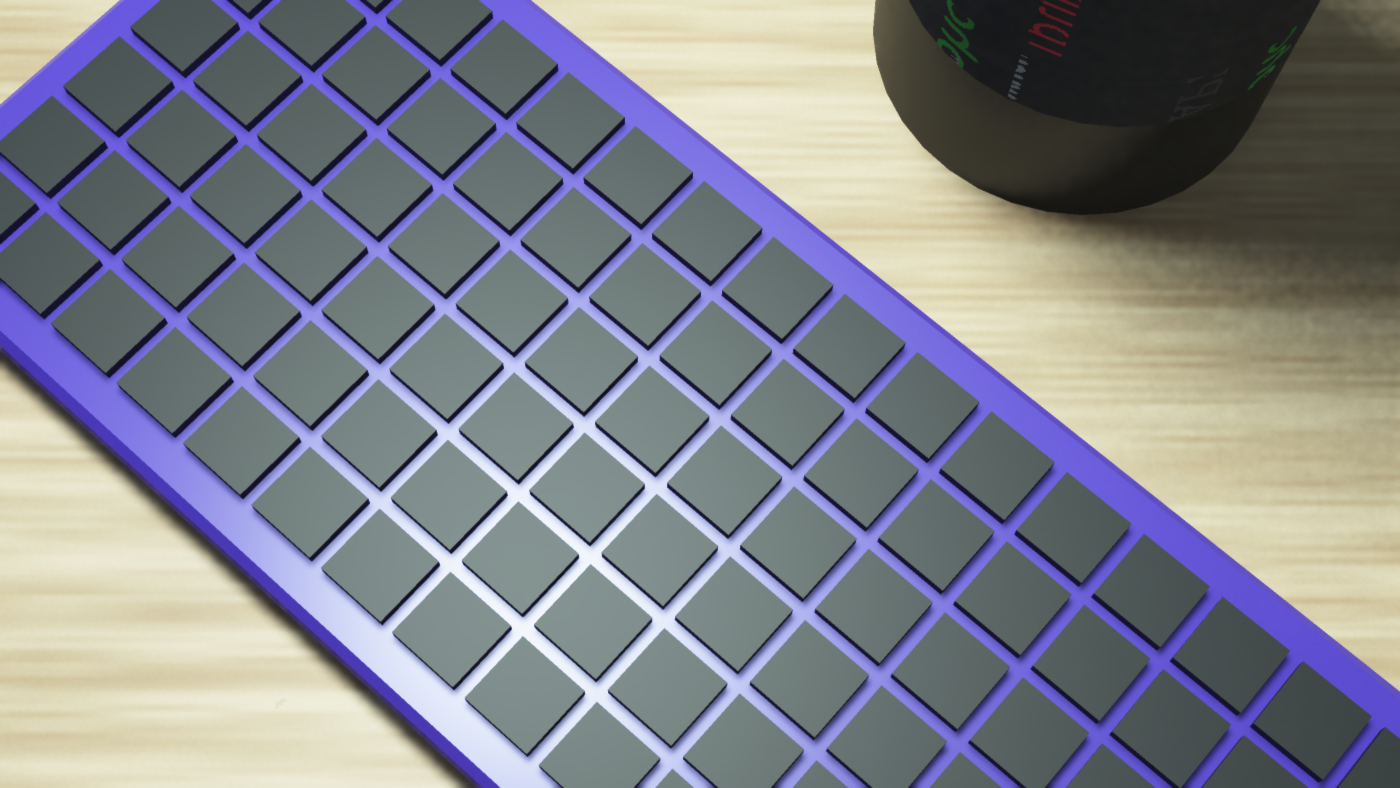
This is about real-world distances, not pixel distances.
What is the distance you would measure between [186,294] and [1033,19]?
0.175m

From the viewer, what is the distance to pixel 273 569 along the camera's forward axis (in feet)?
1.334

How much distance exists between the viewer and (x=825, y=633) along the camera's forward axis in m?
0.404

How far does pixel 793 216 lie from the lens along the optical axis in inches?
17.15

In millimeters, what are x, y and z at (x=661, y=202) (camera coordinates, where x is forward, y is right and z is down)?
(433, -8, -39)

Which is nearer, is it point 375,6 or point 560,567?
point 560,567

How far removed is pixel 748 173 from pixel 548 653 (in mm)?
110

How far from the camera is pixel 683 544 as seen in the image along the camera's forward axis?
16.02 inches

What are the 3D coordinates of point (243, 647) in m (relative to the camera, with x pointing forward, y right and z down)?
(0.415, -0.090, 0.050)

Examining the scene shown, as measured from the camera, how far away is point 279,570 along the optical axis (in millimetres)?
407

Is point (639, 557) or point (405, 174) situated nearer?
point (639, 557)

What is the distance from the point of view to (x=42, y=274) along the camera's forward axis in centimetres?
42.5

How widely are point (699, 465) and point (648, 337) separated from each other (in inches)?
1.14

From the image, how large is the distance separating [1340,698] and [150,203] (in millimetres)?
254

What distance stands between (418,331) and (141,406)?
2.22 inches

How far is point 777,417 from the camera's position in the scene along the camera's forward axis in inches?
16.40

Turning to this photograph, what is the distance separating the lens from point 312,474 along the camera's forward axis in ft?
1.347

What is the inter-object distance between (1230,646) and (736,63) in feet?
0.541

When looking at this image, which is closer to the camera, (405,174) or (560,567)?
(560,567)

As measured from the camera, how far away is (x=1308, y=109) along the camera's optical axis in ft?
1.518

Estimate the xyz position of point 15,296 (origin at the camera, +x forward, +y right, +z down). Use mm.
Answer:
(426, -138, -20)
